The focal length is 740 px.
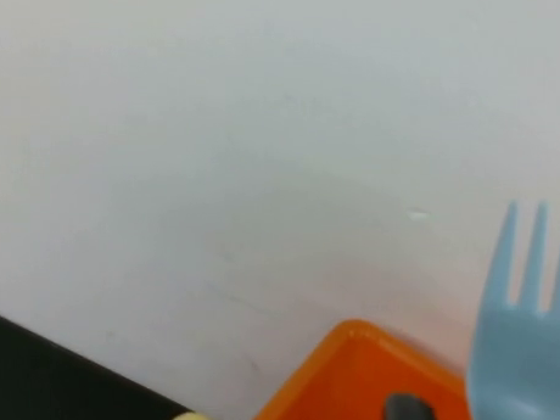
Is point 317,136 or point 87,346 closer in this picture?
point 317,136

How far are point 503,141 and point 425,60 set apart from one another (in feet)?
0.11

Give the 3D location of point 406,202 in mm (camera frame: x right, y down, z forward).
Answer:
(42, -2, 247)

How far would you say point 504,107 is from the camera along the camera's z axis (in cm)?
21.9

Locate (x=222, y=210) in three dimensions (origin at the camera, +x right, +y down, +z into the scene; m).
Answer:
(-0.022, 0.000, 0.284)

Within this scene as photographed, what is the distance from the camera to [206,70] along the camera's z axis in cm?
25.5

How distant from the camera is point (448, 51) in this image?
21.8 centimetres

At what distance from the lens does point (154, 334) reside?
344 millimetres

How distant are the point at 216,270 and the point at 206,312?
0.087 ft

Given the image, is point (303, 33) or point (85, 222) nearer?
point (303, 33)

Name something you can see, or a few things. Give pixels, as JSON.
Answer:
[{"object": "upright light blue fork", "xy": [533, 367]}]

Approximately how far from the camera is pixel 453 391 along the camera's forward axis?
0.805ft

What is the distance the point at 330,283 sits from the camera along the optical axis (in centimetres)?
28.0

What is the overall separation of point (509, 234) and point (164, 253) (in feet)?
0.47

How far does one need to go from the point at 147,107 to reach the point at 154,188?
35mm

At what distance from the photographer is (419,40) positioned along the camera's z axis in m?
0.22

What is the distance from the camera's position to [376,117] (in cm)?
23.7
